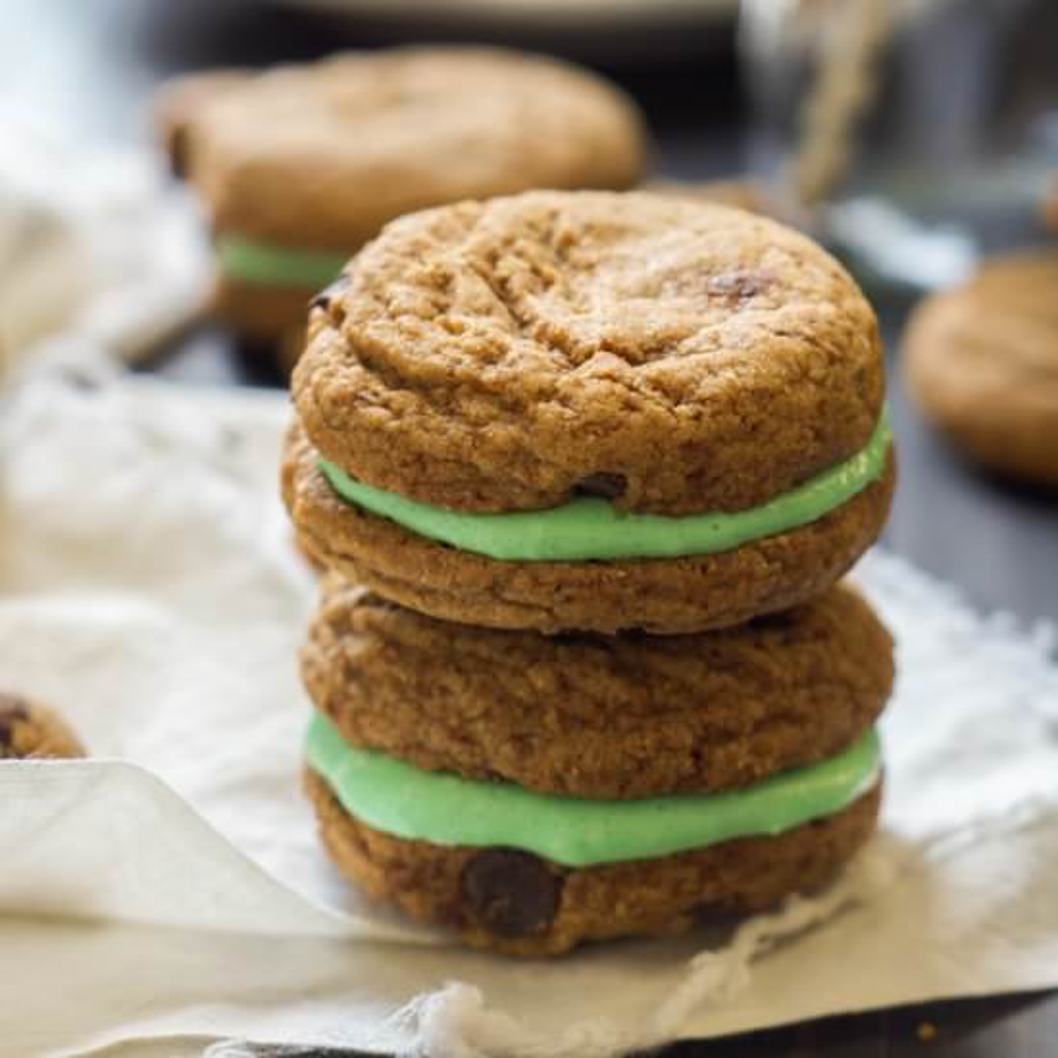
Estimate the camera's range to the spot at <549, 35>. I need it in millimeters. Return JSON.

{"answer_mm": 600}

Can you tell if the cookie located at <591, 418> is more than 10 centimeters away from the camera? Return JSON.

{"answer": true}

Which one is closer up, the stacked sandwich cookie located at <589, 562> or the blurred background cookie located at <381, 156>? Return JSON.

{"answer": "stacked sandwich cookie"}

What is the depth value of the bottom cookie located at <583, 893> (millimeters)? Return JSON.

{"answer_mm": 316}

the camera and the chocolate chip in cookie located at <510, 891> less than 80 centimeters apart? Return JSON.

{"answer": true}

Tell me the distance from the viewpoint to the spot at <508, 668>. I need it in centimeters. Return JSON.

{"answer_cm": 31.4}

